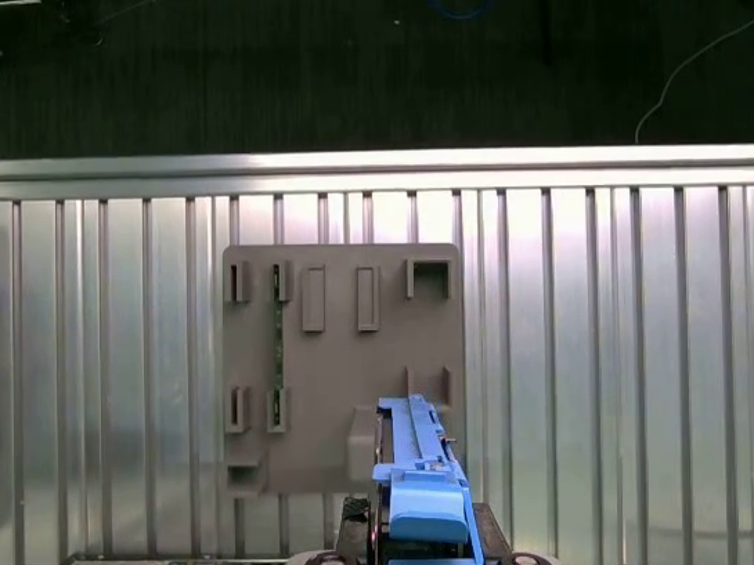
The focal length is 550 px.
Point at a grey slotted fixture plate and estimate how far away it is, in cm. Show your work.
Position in the image: (372, 314)
Edges: (225, 371), (463, 368)
Size in the image = sqrt((463 - 225)**2 + (371 - 368)**2) = 238 px
Physical size ~ 20.8 cm
Distance = focal length * physical size / size in the image = 550 * 20.8 / 238 = 48.1 cm
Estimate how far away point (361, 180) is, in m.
0.48
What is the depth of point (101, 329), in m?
0.49
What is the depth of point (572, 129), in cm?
129.4
